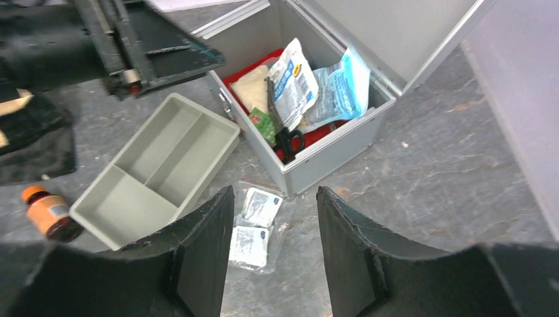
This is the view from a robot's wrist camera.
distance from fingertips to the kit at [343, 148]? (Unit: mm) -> It measures 230 mm.
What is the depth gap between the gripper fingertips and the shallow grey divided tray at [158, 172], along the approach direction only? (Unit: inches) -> 6.8 in from the fingertips.
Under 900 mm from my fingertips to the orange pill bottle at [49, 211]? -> Yes.
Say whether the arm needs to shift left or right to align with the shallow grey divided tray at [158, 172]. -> Left, as far as I can tell.
